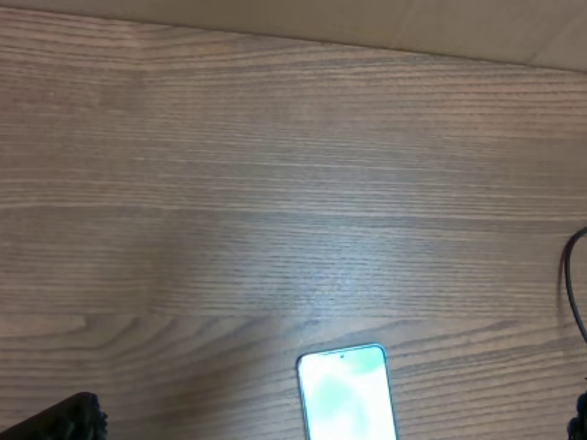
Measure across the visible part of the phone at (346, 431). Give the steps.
Actual size ≈ 7.4 cm
Opposite edges: (308, 437), (395, 425)
Apparent size = √((395 - 308)² + (437 - 425)²) = 88 px
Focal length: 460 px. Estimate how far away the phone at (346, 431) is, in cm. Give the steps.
Depth = focal length · actual size / apparent size = 460 · 7.4 / 88 = 38.7 cm
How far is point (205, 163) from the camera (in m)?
0.396
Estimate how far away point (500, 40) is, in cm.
42.9
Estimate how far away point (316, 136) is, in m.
0.416
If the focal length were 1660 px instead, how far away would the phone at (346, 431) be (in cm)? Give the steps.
Depth = focal length · actual size / apparent size = 1660 · 7.4 / 88 = 139.6 cm
